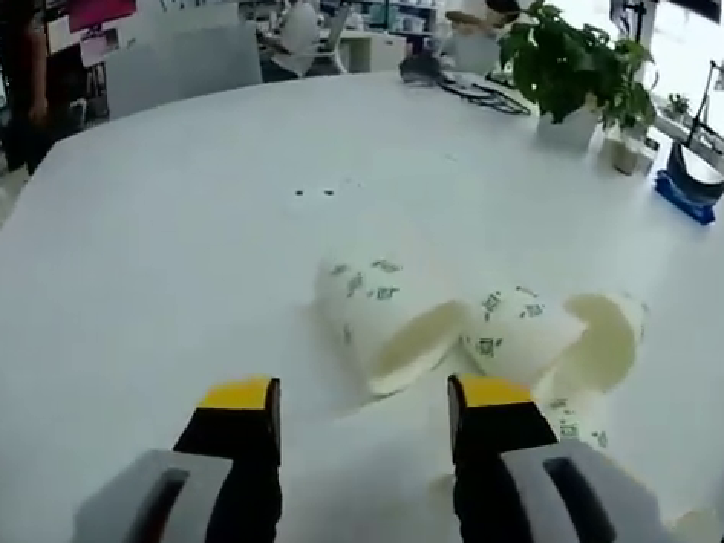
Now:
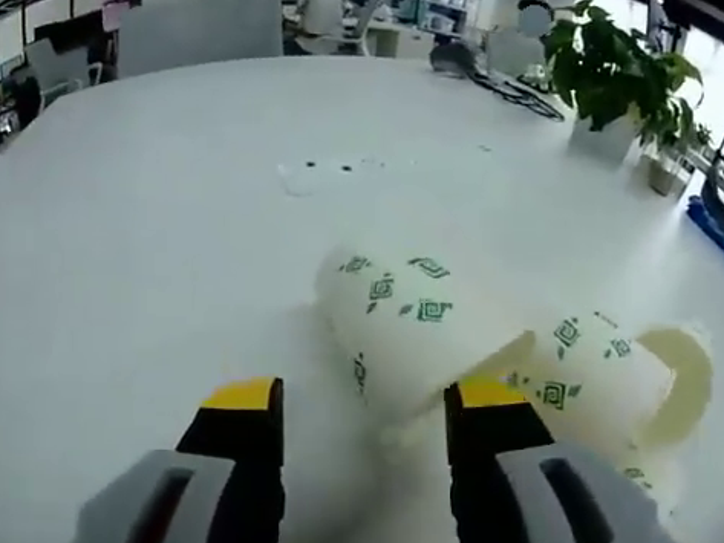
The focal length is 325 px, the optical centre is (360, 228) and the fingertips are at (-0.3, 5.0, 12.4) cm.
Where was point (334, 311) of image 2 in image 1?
[329, 306]
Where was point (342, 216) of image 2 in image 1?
[327, 232]
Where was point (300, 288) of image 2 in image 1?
[299, 291]
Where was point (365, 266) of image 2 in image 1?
[344, 270]
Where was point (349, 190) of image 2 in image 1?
[333, 209]
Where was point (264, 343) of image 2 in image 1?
[270, 341]
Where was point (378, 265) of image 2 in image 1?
[353, 268]
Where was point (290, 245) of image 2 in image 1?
[288, 259]
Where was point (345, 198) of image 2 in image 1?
[329, 216]
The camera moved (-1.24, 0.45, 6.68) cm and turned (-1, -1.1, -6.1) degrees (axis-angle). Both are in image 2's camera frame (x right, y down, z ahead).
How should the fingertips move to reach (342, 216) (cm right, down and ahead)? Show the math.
Match in image 1: (327, 232)
Lens distortion: small
Without the rotation = (327, 232) rotated by (1, 1.1, 6.1) degrees = (333, 223)
Parallax in x = 333 - 342 = -9 px, too small to triangulate
Depth by eye: about 25.0 cm
Right of the camera = (x - centre x) * depth / focal length = (342 - 360) * 25.0 / 325 = -1.4 cm
Down from the camera = (y - centre y) * depth / focal length = (216 - 228) * 25.0 / 325 = -0.9 cm
Offset = (right, down, depth) - fingertips = (-1.4, -0.9, 25.0) - (-0.3, 5.0, 12.4) = (-1.1, -5.9, 12.6) cm
Between the fingers? no
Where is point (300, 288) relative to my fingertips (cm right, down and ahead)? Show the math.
Match in image 1: (299, 291)
Lens distortion: small
Without the rotation = (299, 291) rotated by (1, 1.1, 6.1) degrees = (300, 278)
Parallax in y = 278 - 288 = -10 px
Pixels from centre = 278 - 228 = 50 px
Depth = (focal length * move down - pixels from centre * move ahead) / parallax = (325 * 0.45 - 50 * 6.68) / (-10) = (146.25 - 334) / (-10) = -187.75 / (-10) = 18.8 cm
Right of the camera: about -3.6 cm
Down from the camera: about 3.6 cm
Offset = (right, down, depth) - fingertips = (-3.6, 3.6, 18.8) - (-0.3, 5.0, 12.4) = (-3.3, -1.4, 6.4) cm
Between the fingers? no
